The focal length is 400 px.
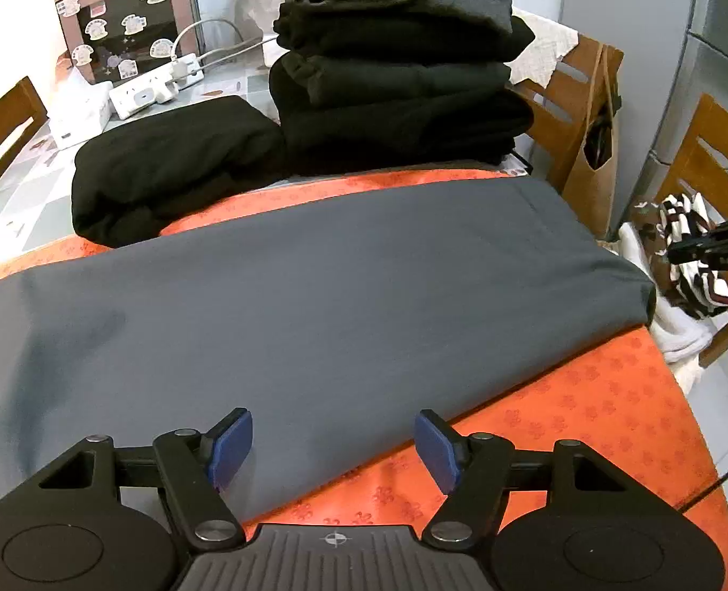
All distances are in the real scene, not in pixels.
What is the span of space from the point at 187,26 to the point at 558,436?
859 millimetres

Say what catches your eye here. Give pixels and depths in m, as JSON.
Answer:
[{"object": "grey garment", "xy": [313, 289], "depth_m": 0.285}, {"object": "power strip", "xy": [154, 89], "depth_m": 0.549}, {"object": "orange tablecloth", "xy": [581, 406], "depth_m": 0.231}]

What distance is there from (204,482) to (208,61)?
86.8cm

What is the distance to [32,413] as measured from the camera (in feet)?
0.63

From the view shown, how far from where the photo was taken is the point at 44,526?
4.3 centimetres

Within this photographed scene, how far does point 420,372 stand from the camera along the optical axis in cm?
23.9

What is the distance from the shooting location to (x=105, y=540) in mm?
46

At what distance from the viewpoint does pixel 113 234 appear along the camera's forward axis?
1.014 ft

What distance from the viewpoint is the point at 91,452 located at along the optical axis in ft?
0.24

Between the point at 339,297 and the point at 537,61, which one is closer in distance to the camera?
the point at 339,297

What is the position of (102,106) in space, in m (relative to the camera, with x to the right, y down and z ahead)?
(-0.433, -0.331, 0.522)

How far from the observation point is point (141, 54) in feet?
2.00

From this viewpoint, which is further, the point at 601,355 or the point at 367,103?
the point at 367,103

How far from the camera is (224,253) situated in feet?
1.00

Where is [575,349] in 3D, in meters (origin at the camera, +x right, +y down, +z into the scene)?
(0.150, 0.036, 0.255)

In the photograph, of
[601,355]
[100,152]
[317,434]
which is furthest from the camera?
[100,152]

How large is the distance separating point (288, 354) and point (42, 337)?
7.90 inches

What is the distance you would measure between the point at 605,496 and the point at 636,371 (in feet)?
0.80
